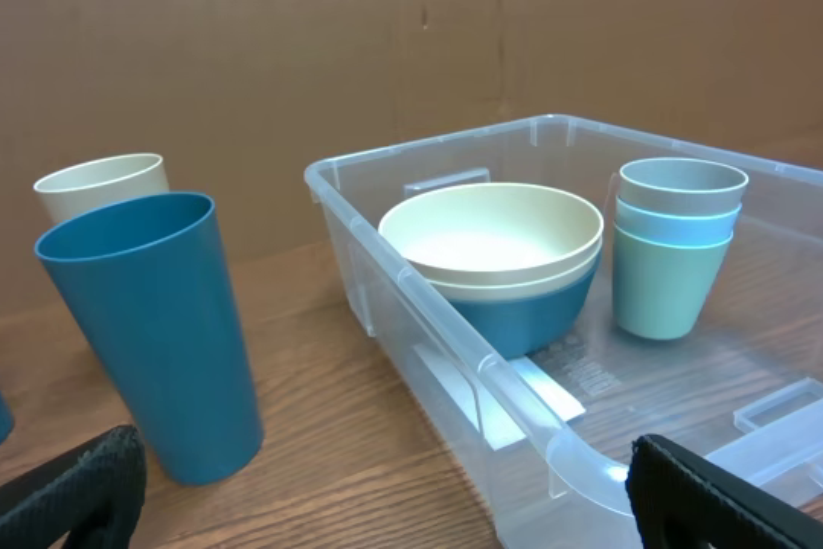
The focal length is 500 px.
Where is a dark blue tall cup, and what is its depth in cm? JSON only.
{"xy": [133, 260], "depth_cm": 23.0}
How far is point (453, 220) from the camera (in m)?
0.45
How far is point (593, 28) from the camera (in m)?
0.63
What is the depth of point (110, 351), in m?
0.26
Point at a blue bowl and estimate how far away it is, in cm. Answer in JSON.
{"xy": [518, 325], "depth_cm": 34.0}
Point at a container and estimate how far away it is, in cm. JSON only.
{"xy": [756, 389], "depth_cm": 32.8}
